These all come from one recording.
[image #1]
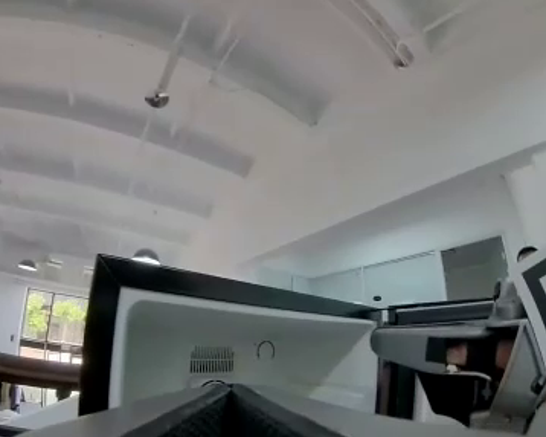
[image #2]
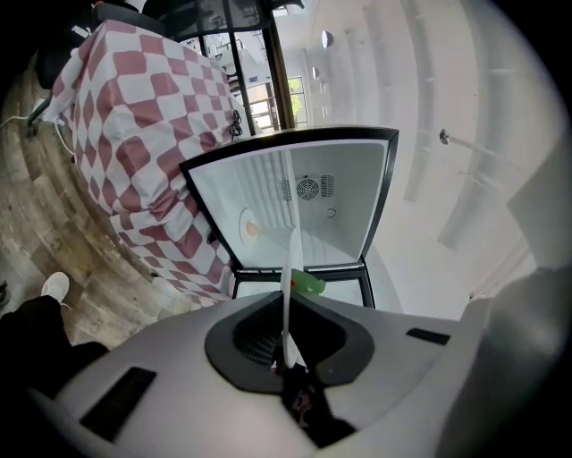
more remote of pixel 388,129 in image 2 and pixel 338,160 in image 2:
pixel 338,160 in image 2
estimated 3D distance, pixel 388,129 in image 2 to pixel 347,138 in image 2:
0.08 metres
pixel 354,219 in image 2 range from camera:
0.40 metres
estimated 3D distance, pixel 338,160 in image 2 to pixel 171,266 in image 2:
0.64 metres
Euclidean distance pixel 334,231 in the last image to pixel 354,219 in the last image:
0.13 metres
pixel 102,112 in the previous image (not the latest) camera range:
2.46 metres
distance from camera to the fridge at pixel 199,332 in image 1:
0.34 metres
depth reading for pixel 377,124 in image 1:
2.45 metres
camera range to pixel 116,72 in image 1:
2.09 metres
